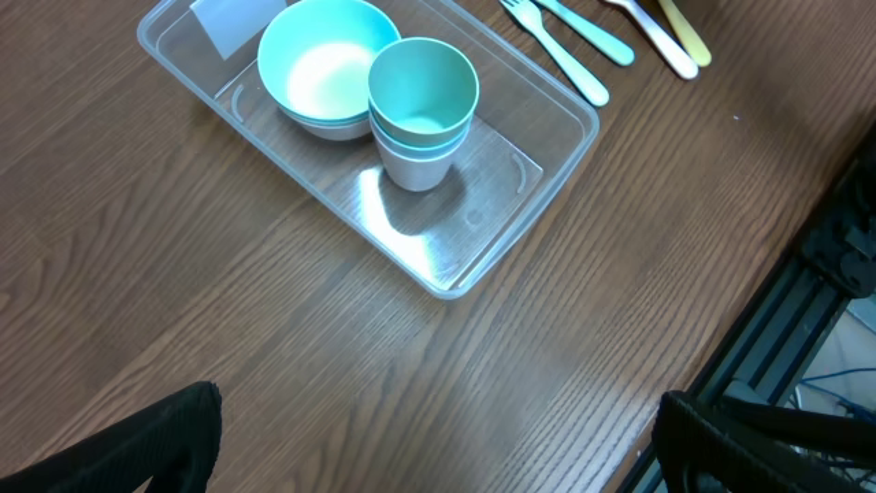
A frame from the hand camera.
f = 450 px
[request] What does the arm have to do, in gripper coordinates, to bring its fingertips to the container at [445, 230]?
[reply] Right 6 mm / down 92 mm / forward 300 mm
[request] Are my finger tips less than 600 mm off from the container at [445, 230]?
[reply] Yes
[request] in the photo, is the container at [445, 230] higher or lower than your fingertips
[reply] Higher
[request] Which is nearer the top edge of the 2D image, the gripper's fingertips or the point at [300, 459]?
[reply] The gripper's fingertips
